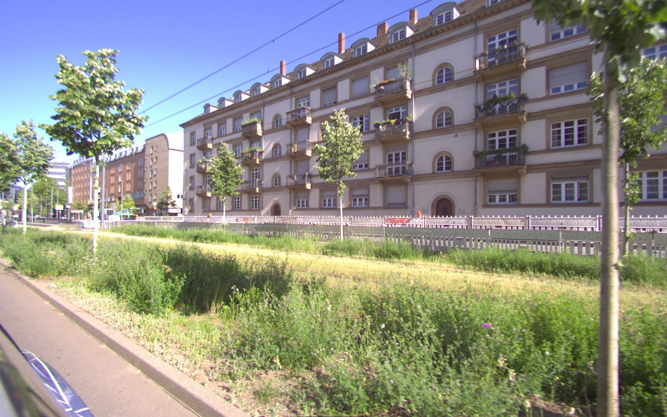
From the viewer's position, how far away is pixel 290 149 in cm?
3539

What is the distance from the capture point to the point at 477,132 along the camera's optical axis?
2346cm

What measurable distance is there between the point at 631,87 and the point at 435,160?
24.2 meters

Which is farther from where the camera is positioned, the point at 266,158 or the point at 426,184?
the point at 266,158

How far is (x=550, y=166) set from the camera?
2050cm

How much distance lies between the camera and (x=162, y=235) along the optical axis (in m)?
24.7

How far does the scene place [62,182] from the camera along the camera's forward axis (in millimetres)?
35986

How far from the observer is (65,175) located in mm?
36073

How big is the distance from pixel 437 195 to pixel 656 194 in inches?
456

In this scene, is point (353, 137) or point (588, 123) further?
point (588, 123)

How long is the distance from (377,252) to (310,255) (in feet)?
9.78

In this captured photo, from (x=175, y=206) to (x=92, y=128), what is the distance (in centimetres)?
7226

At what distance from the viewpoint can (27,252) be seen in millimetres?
8920

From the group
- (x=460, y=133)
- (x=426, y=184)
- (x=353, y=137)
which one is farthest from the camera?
(x=426, y=184)

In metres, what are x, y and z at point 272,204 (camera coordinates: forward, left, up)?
(37.76, 6.09, 0.32)

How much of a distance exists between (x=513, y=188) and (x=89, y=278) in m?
22.4

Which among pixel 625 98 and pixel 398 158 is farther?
pixel 398 158

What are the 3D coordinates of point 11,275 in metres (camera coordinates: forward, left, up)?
(8.42, 7.70, -1.61)

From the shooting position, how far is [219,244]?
63.6 feet

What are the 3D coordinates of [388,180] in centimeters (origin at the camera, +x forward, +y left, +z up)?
(2721, -477, 202)

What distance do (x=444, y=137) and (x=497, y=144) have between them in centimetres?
365

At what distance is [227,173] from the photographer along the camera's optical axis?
76.2 ft

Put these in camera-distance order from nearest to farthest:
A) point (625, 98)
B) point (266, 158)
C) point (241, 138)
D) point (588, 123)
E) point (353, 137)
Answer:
point (625, 98) → point (353, 137) → point (588, 123) → point (266, 158) → point (241, 138)
